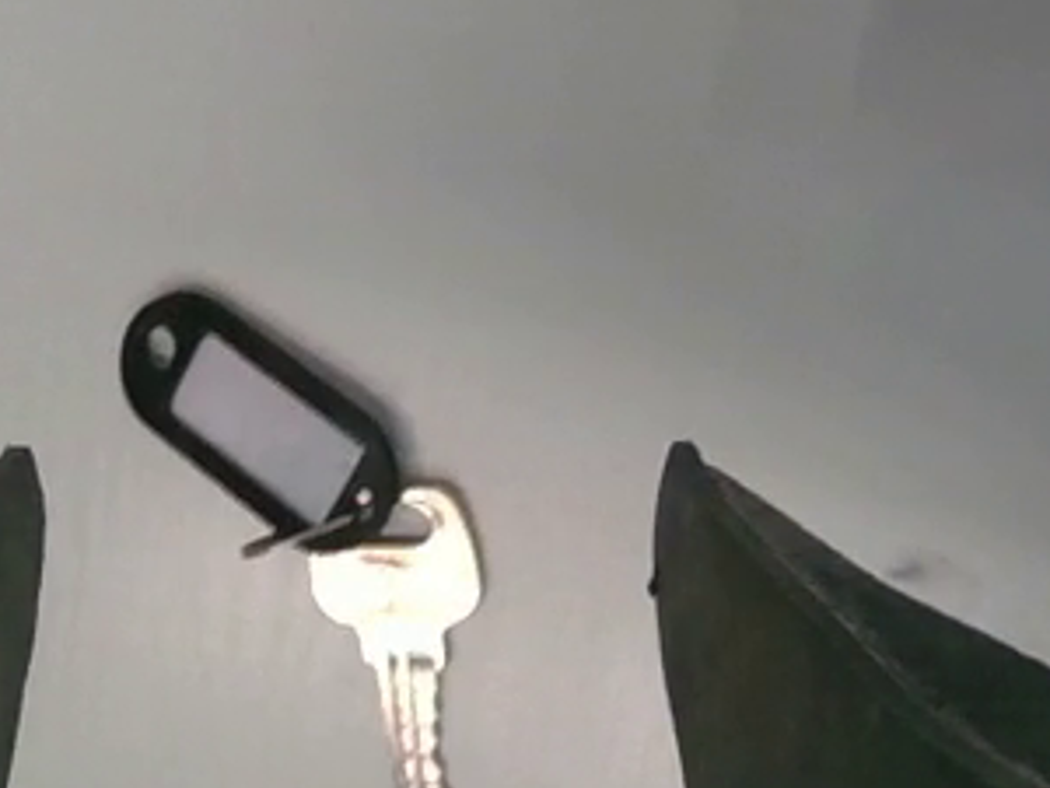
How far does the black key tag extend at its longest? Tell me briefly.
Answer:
The estimated length of the black key tag is 4.6 cm.
